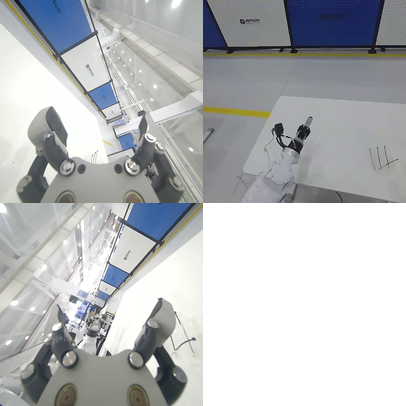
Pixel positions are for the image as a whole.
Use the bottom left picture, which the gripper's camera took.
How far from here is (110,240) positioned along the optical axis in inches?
199.25

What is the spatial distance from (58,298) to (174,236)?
5.410 meters

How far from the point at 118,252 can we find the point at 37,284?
3.505m

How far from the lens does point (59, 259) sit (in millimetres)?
3962

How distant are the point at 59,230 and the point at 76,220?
2.704 ft

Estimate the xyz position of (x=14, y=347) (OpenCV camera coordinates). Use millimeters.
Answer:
(-3696, 1828, 4222)

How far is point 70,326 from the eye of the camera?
1.510 m

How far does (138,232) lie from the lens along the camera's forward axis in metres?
1.890

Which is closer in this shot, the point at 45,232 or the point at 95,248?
the point at 45,232

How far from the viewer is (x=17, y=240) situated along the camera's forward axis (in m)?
2.608

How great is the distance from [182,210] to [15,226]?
396.8cm

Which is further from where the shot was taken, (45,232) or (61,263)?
(61,263)

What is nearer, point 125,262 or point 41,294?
point 125,262

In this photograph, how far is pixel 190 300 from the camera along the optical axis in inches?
9.03

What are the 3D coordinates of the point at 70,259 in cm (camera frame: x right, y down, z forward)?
(-161.0, -239.9, 450.2)

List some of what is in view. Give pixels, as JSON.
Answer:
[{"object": "zip ties", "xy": [185, 342]}]

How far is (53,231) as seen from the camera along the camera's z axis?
10.668ft

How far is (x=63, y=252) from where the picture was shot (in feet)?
12.823
